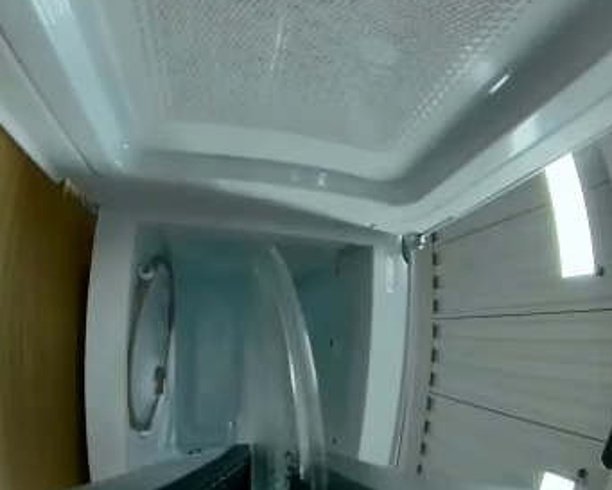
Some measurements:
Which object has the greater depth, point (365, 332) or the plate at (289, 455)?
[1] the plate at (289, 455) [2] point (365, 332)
[2] point (365, 332)
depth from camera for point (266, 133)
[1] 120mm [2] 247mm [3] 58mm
[1] 120mm
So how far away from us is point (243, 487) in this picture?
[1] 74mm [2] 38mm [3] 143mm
[1] 74mm
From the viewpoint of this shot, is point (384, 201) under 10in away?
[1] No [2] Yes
[2] Yes
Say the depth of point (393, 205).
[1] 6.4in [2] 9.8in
[1] 6.4in
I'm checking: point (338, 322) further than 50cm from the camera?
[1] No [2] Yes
[1] No
